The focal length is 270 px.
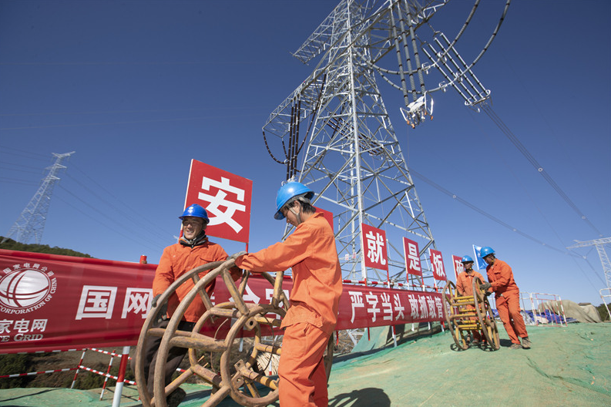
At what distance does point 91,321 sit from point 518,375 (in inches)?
221

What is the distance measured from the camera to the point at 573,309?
17526 mm

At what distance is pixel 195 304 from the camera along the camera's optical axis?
8.58ft

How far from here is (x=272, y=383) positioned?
88.1 inches

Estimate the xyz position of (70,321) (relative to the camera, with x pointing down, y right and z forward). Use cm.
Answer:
(140, -277, 321)

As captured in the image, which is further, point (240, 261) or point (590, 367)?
point (590, 367)

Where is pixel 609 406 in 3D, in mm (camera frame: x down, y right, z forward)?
(1944, 2912, 2612)

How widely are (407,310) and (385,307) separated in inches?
48.4

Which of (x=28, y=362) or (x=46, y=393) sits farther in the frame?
(x=28, y=362)

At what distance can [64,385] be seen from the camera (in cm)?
888

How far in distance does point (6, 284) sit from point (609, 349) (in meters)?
9.12

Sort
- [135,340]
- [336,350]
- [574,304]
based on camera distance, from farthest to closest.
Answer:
[574,304] → [336,350] → [135,340]

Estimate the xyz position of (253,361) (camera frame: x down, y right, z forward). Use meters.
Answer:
(1.39, -0.46, 2.39)

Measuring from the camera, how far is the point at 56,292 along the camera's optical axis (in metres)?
3.19

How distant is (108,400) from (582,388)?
687 centimetres

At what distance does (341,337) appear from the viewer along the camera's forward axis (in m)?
11.9

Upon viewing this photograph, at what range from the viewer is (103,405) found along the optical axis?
4.27 metres

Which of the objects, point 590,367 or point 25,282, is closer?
point 25,282

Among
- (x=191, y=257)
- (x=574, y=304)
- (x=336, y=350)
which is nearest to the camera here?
(x=191, y=257)

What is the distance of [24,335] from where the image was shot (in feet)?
9.54

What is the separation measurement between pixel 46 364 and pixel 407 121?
16.7 metres

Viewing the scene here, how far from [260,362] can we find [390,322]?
3586 mm

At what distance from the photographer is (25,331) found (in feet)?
9.57
